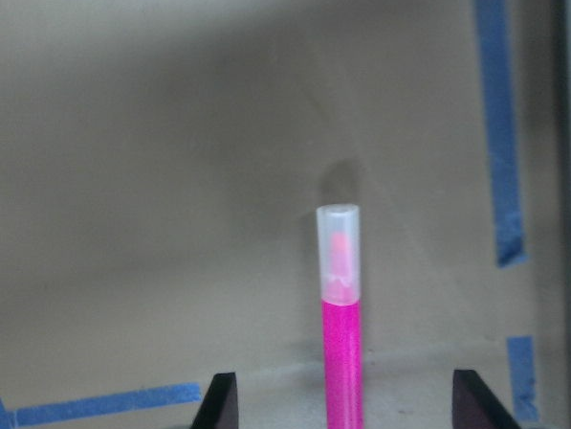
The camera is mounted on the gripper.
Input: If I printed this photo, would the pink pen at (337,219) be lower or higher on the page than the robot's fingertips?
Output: The pink pen at (337,219) is higher in the photo.
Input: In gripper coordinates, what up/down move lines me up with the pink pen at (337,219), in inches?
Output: It's 2.4 in up.
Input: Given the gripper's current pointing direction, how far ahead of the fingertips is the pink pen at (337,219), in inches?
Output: Around 0.4 in forward.
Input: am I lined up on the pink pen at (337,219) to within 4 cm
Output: No
